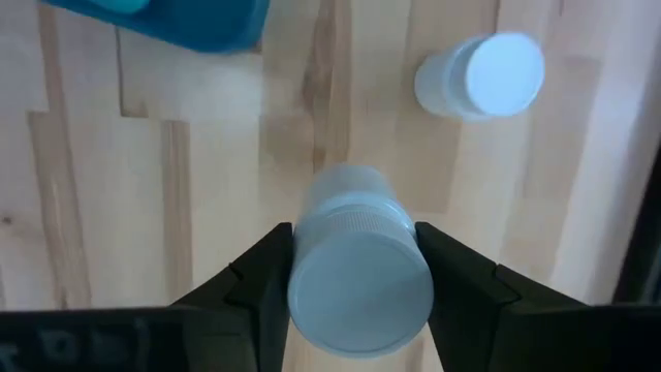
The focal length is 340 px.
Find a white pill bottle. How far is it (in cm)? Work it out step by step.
Position in the image: (360, 279)
Opposite edges: (295, 253), (430, 270)
Apparent span = sqrt((430 - 295)^2 + (270 - 253)^2) = 136 px
True span ≈ 3.2 cm
Distance from the camera = focal length * true span / apparent span = 340 * 3.2 / 136 = 8.0 cm
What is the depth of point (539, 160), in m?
0.230
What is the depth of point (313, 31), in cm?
20.5
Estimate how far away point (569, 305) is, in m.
0.057
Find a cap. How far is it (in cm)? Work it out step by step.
Position in the image: (305, 259)
Opposite edges: (289, 281), (432, 281)
Apparent span = 432 - 289 = 143 px
True span ≈ 3.3 cm
Distance from the camera = focal length * true span / apparent span = 340 * 3.3 / 143 = 7.8 cm
